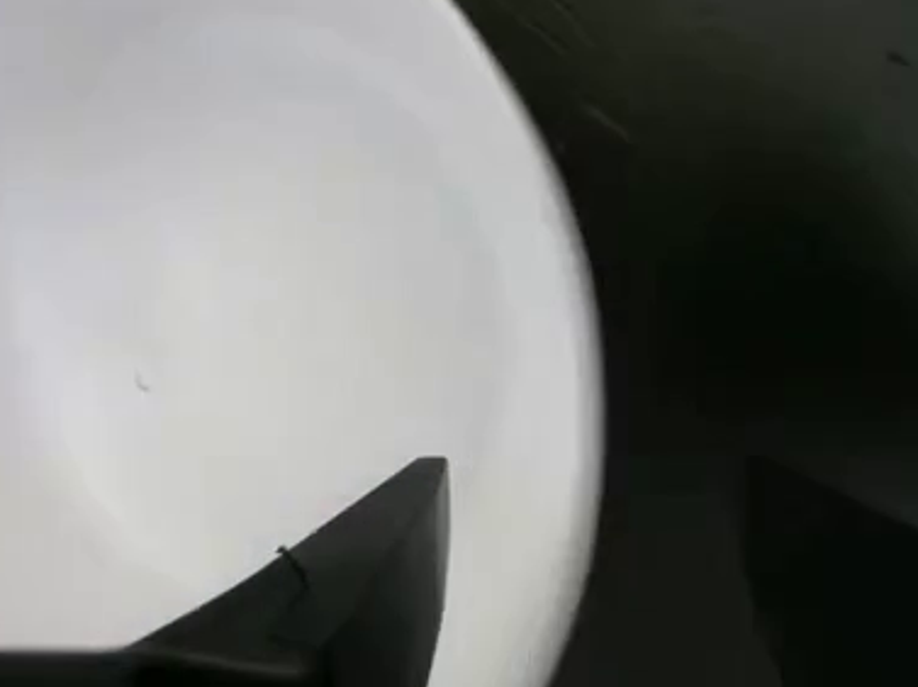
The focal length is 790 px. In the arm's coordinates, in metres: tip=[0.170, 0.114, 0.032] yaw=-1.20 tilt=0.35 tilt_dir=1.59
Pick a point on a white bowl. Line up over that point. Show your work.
White bowl: pixel (161, 276)
Where the gripper would land: (645, 401)
Gap right in the picture: about -0.102 m
Gap up in the picture: about 0.019 m
Picture right, in the arm's axes = (cos(yaw), sin(yaw)) = (cos(-1.20), sin(-1.20)) = (0.362, -0.932)
Picture up, in the arm's axes = (-sin(yaw), cos(yaw)) = (0.932, 0.362)
Move = gap right * picture right + gap up * picture up = -0.102 * (0.362, -0.932) + 0.019 * (0.932, 0.362) = (-0.019, 0.102) m
New position = tip + move = (0.170, 0.114) + (-0.019, 0.102) = (0.151, 0.216) m
Distance to move = sqrt((-0.019)^2 + 0.102^2) = 0.104 m
Lined up before moving (within 0.02 m)? 0.104 >= 0.02, so no
